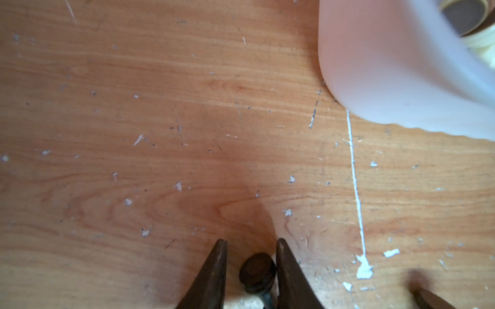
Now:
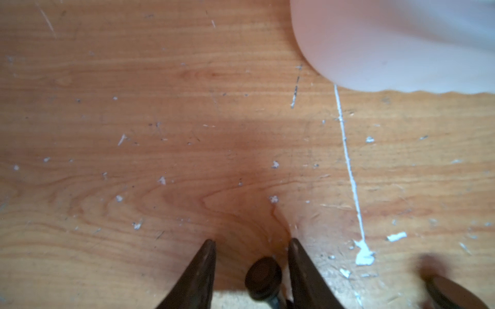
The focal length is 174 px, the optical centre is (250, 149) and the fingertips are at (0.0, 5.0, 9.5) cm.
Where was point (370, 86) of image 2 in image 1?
[382, 118]
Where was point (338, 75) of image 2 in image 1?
[357, 106]
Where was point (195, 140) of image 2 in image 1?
[217, 149]
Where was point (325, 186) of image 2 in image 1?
[334, 203]
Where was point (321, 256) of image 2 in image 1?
[327, 269]
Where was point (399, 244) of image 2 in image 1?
[393, 260]
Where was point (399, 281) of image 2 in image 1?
[392, 294]
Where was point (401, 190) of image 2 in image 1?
[396, 211]
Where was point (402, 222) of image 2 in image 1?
[396, 240]
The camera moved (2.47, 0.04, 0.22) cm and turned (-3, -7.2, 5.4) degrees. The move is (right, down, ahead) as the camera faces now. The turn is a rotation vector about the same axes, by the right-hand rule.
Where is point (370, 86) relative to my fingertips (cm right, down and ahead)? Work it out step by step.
Same point in image 1: (382, 118)
Lens distortion: small
Corrected for the turn = (382, 118) rotated by (3, 7.2, -5.4) degrees = (418, 89)
Shift in x = 418 - 370 = 48 px
Pixels from centre = 418 - 250 = 168 px
Depth = (focal length · move right - pixels from centre · move ahead) / shift = (174 · 2.47 - 168 · 0.22) / 48 = (429.78 - 36.96) / 48 = 392.82 / 48 = 8.2 cm
Right of the camera ≈ 5.7 cm
Down from the camera ≈ -2.8 cm
Offset = (right, down, depth) - fingertips = (5.7, -2.8, 8.2) - (0.0, 5.0, 9.5) = (5.7, -7.8, -1.3) cm
Would the fingertips close on that exact spot? no
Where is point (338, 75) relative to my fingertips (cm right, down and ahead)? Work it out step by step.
Same point in image 1: (357, 106)
Lens distortion: small
Corrected for the turn = (357, 106) rotated by (3, 7.2, -5.4) degrees = (386, 80)
Shift in x = 386 - 338 = 48 px
Pixels from centre = 386 - 250 = 136 px
Depth = (focal length · move right - pixels from centre · move ahead) / shift = (174 · 2.47 - 136 · 0.22) / 48 = (429.78 - 29.92) / 48 = 399.86 / 48 = 8.3 cm
Right of the camera ≈ 4.2 cm
Down from the camera ≈ -3.3 cm
Offset = (right, down, depth) - fingertips = (4.2, -3.3, 8.3) - (0.0, 5.0, 9.5) = (4.2, -8.3, -1.2) cm
Would the fingertips close on that exact spot? no
